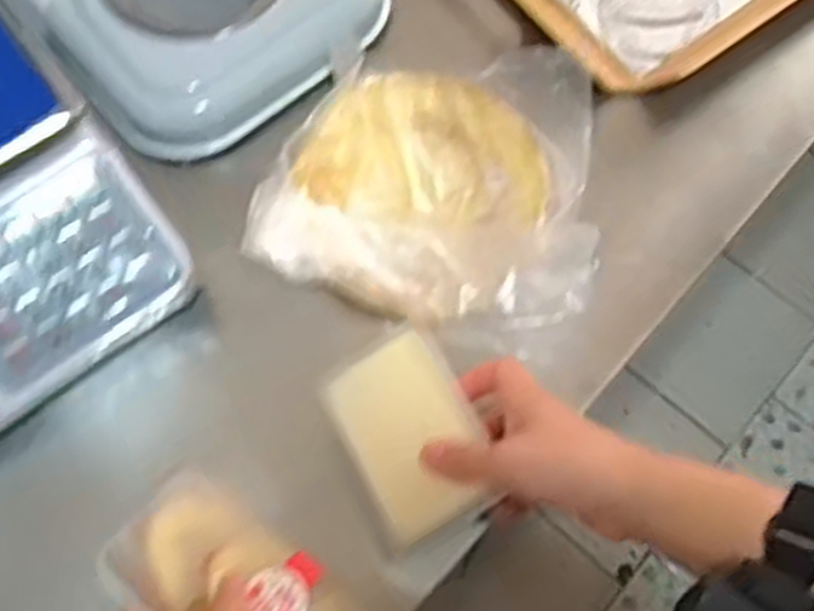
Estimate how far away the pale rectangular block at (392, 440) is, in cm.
52.9
